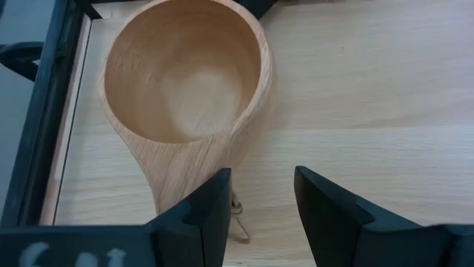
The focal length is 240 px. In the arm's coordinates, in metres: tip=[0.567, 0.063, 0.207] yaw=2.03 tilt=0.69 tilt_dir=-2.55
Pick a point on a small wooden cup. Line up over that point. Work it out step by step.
Small wooden cup: pixel (185, 93)
Where the gripper would land: (263, 190)
Offset right in the image: about -0.054 m
Offset up in the image: about 0.069 m
Image right, in the arm's axes = (cos(yaw), sin(yaw)) = (cos(2.03), sin(2.03)) = (-0.443, 0.896)
Image up, in the arm's axes = (-sin(yaw), cos(yaw)) = (-0.896, -0.443)
Move = offset right * image right + offset up * image up = -0.054 * (-0.443, 0.896) + 0.069 * (-0.896, -0.443) = (-0.038, -0.079) m
Target = tip + move = (0.567, 0.063) + (-0.038, -0.079) = (0.529, -0.016) m
Length of the move = sqrt((-0.038)^2 + (-0.079)^2) = 0.088 m
Lined up before the move (within 0.02 m)? 0.088 >= 0.02, so no
